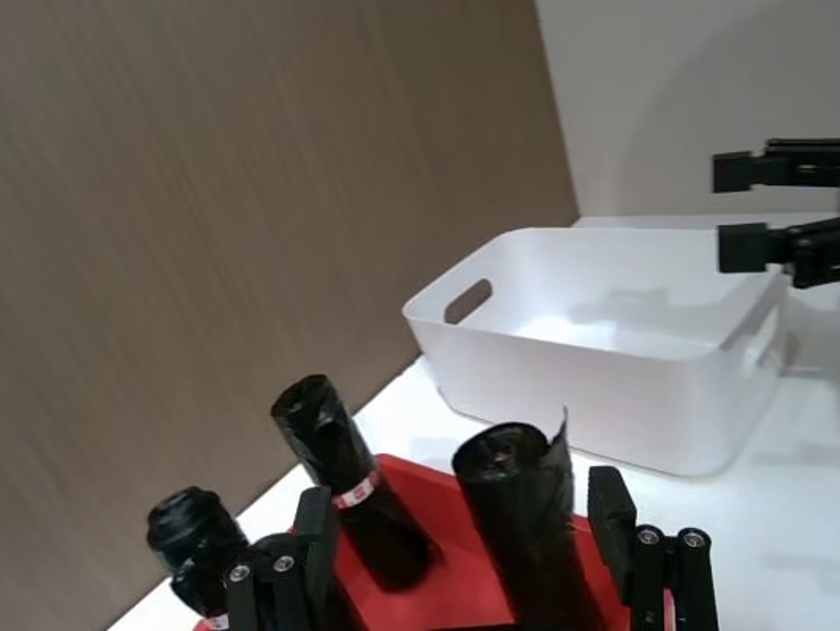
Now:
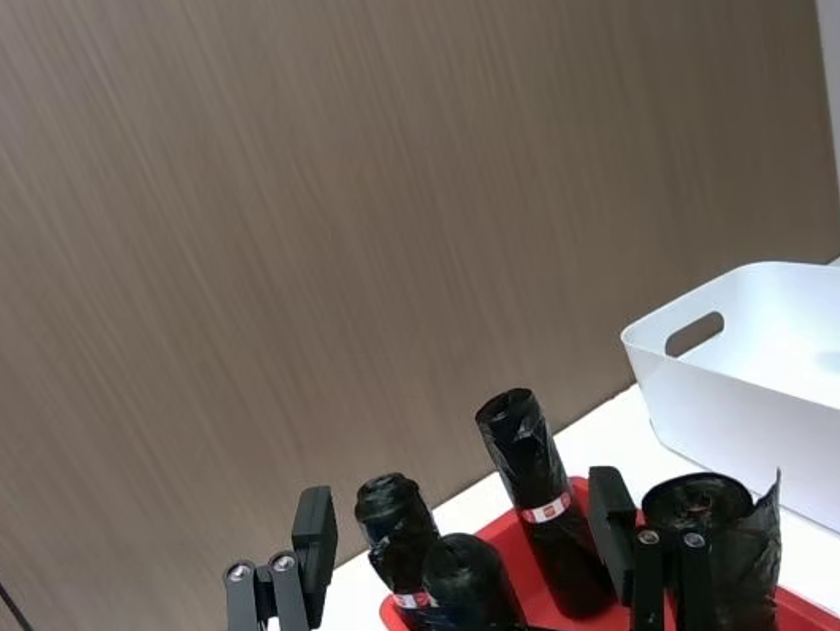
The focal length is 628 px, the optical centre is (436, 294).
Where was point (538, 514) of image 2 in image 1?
[348, 498]
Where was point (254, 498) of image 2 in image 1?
[10, 556]
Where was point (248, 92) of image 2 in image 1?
out of view
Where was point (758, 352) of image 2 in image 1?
[523, 311]
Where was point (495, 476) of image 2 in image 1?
[297, 469]
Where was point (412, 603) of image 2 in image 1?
[228, 622]
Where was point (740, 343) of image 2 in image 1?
[507, 305]
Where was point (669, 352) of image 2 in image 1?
[449, 321]
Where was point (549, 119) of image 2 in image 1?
[309, 100]
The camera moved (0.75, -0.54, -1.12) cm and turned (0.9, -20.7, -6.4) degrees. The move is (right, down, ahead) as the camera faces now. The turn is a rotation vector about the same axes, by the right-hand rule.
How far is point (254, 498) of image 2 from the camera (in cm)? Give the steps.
Match in image 1: (10, 556)
Lens distortion: small
Without the rotation = (10, 556) rotated by (-0.9, 20.7, 6.4) degrees = (262, 496)
Disparity in x = 262 − 254 = 8 px, too small to triangulate
Depth by eye ≈ 53.6 cm
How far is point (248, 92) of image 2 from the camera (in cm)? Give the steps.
Match in image 1: out of view, so can't triangulate
Depth by eye ≈ 49.7 cm
